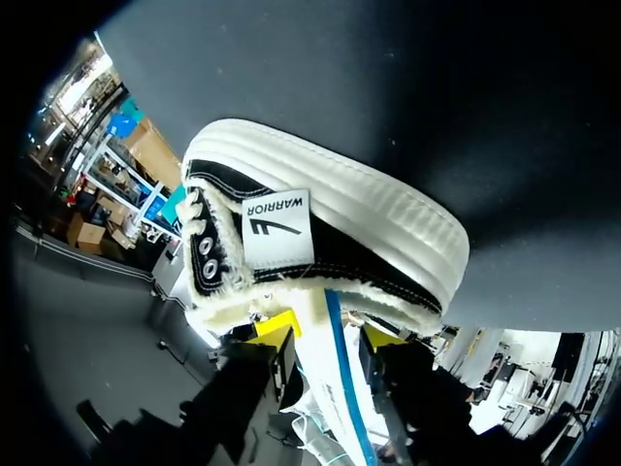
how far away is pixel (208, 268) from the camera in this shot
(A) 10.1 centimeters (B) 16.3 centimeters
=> A
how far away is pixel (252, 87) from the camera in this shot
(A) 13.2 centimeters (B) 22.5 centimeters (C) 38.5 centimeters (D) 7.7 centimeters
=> D
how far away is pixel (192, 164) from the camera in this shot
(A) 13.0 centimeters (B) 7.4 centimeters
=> A
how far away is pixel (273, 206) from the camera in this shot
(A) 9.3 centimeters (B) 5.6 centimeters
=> A
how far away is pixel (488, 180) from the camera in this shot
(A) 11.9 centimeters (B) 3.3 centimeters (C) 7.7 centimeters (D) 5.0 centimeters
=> D
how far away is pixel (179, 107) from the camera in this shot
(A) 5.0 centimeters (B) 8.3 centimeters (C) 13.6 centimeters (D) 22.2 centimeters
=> C
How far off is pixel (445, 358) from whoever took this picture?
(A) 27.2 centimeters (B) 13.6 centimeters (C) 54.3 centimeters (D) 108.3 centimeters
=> D
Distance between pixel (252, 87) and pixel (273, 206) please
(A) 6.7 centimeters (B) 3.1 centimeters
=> A
